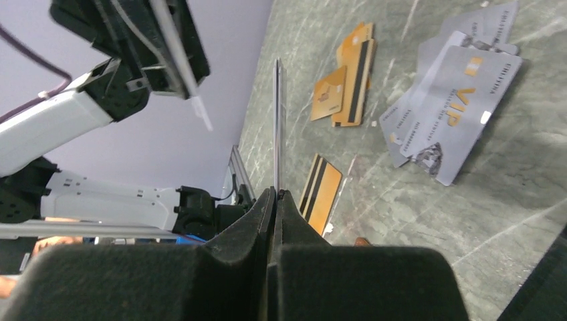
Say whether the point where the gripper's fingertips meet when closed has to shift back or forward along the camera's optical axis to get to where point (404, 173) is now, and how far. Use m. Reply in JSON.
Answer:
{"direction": "forward", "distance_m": 0.086}

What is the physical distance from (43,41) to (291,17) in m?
0.517

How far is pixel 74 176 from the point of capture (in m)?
0.459

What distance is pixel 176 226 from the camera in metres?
0.513

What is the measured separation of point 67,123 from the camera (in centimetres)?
36.5

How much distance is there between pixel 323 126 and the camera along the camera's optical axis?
0.370 m

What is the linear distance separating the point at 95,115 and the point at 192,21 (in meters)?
0.191

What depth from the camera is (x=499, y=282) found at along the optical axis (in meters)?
0.160

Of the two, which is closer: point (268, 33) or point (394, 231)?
point (394, 231)

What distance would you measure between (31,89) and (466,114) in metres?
0.808

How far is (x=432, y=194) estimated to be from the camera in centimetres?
20.8

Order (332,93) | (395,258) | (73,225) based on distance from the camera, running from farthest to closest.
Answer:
1. (73,225)
2. (332,93)
3. (395,258)

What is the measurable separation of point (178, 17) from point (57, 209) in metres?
0.378

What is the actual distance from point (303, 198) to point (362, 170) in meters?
0.129

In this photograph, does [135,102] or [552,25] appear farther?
[135,102]

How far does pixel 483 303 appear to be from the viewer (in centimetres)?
16.6

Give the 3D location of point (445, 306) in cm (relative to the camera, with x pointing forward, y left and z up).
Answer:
(2.9, -1.6, -1.5)

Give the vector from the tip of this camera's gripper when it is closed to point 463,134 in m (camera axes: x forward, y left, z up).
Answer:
(0.037, -0.119, 0.035)

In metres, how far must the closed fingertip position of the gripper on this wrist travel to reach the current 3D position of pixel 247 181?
0.521

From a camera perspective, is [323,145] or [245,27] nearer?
[323,145]

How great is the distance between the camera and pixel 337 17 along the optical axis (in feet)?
1.224

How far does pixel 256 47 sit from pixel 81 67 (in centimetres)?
39.6

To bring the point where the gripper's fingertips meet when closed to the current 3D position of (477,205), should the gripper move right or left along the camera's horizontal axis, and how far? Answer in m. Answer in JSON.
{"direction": "right", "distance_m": 0.122}

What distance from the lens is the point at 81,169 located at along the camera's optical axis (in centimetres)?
73.3

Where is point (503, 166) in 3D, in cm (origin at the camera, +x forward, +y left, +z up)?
(16.6, -12.4, -0.4)

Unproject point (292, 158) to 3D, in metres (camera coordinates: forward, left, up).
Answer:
(0.449, -0.006, 0.002)

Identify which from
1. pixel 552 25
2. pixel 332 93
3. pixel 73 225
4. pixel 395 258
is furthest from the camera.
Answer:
pixel 73 225
